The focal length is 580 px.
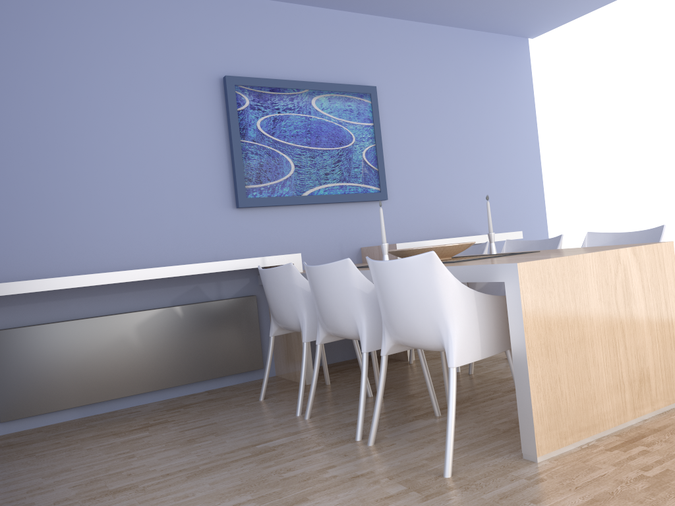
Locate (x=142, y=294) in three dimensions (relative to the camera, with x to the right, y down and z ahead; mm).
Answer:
(-1227, 264, 3683)

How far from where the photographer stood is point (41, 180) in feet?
11.2

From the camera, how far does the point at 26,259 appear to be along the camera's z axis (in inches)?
132

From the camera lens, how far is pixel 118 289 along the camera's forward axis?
3610 mm

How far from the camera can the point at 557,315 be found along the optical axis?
218cm

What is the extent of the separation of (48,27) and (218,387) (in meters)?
2.46

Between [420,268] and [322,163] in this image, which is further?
[322,163]

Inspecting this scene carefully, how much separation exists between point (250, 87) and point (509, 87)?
267 centimetres

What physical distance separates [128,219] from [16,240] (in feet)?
2.09

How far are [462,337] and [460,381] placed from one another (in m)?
1.37

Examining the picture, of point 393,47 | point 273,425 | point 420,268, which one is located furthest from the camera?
point 393,47

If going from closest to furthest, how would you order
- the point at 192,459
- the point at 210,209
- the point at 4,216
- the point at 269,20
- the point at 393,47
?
1. the point at 192,459
2. the point at 4,216
3. the point at 210,209
4. the point at 269,20
5. the point at 393,47

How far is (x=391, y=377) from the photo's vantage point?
3701 millimetres

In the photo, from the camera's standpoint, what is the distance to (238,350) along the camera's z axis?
3907 mm

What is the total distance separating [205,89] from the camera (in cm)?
397

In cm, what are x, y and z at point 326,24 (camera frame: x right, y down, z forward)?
(-8, -175, 449)

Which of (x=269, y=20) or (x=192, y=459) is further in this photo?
(x=269, y=20)

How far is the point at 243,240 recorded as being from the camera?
4.05m

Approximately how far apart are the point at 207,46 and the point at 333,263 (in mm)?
2165

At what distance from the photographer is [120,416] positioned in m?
3.41

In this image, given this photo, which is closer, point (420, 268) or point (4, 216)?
point (420, 268)

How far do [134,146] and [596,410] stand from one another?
9.82ft

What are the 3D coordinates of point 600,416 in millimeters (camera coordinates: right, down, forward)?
(1026, 636, 2278)
